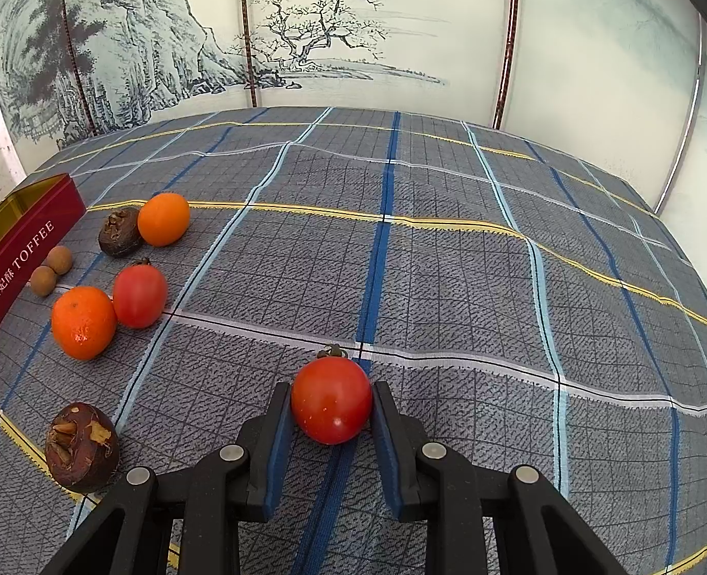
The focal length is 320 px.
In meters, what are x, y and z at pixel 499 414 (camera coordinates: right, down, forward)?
(0.066, 0.055, 0.120)

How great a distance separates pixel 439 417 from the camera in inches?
4.72

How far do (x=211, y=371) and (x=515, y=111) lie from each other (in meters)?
0.632

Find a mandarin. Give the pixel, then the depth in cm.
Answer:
(81, 321), 11.2 cm

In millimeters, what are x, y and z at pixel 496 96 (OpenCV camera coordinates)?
(272, -361, 466)

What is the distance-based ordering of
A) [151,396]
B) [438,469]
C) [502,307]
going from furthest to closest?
[502,307], [151,396], [438,469]

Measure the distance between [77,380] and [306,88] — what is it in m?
0.615

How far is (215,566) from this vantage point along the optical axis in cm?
3.6

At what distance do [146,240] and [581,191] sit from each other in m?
0.448

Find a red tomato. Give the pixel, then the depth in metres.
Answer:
(332, 400), 0.097 metres

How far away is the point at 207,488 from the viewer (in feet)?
0.187

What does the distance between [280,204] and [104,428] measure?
18.8cm

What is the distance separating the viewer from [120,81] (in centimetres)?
47.9

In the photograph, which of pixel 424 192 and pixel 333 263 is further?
pixel 424 192

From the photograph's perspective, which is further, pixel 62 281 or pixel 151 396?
pixel 62 281

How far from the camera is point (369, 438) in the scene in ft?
0.372

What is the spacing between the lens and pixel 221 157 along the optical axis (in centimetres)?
30.0

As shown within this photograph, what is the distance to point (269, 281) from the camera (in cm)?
17.0

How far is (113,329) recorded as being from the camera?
12.9cm
